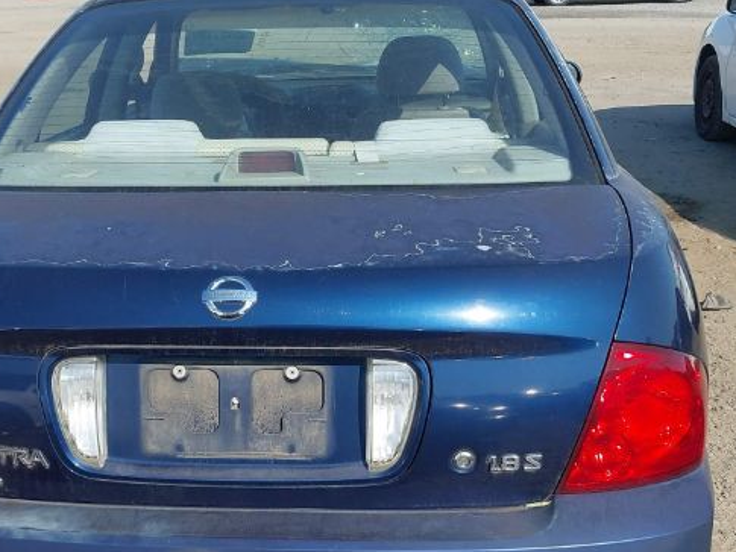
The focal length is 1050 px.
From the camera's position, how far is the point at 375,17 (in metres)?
3.08

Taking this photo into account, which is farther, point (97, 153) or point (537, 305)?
point (97, 153)

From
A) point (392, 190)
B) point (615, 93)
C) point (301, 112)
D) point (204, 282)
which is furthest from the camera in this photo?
point (615, 93)

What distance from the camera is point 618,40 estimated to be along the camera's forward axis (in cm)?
1706

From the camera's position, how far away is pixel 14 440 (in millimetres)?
1875

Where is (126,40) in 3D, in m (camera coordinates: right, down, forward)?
(-0.71, -0.70, 3.08)

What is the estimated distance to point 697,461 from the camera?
2.08 metres

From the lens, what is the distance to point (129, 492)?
6.25ft

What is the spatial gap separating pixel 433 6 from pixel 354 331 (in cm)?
149

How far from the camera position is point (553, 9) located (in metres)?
23.9

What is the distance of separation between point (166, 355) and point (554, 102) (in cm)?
134

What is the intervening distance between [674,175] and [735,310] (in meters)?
2.76

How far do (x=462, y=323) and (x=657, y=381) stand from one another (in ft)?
1.32

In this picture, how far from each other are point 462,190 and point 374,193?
192 millimetres

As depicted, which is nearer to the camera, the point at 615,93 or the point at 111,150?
the point at 111,150

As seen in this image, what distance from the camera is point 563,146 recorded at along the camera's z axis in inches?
102

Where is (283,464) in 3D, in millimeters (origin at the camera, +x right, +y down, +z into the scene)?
(-156, 348, 1906)

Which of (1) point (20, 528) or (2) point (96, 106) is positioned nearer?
(1) point (20, 528)

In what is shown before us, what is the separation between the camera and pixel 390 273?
6.16 feet

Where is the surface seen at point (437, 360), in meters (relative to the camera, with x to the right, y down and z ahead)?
(0.12, 0.15, 1.85)

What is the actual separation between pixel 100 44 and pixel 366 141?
35.4 inches

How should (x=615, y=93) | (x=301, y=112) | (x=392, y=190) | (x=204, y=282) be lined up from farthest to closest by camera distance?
(x=615, y=93), (x=301, y=112), (x=392, y=190), (x=204, y=282)

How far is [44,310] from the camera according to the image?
6.01 ft
